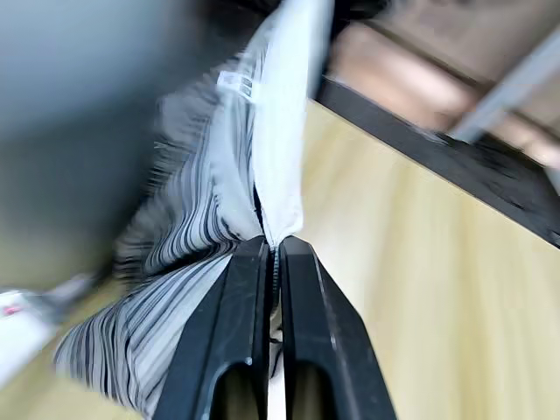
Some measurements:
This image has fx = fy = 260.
| closer to camera (the T-shirt at (201, 220) vs the spot at pixel (501, 380)) | the T-shirt at (201, 220) |
| the spot at pixel (283, 230) observed depth | 97 millimetres |
| the spot at pixel (462, 248) depth (from camera) | 538 millimetres |
| the spot at pixel (251, 188) distance to camera | 108 millimetres |
| range to the spot at pixel (235, 175) | 117 millimetres |
